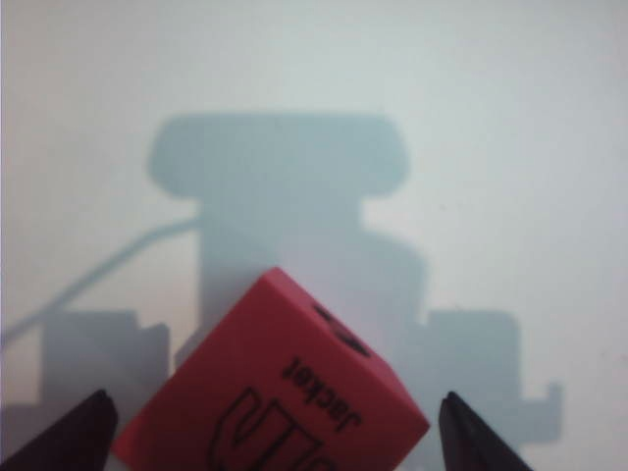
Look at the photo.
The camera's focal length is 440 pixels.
Between the point at (x=138, y=348) and the red block at pixel (x=276, y=373), the one more in the foreground is the red block at pixel (x=276, y=373).
In camera coordinates, the point at (x=542, y=173) has a depth of 15.2cm.
Along the camera's viewing axis, the point at (x=521, y=362) is 15.1cm out.
The z-distance from the camera to the point at (x=209, y=168) is 15.0cm.
The point at (x=421, y=256) has a depth from the camera of 15.0cm.
In camera coordinates, the point at (x=295, y=138) has a depth of 15.0cm.
The estimated depth of the point at (x=555, y=351) from the camera is 15.1cm.
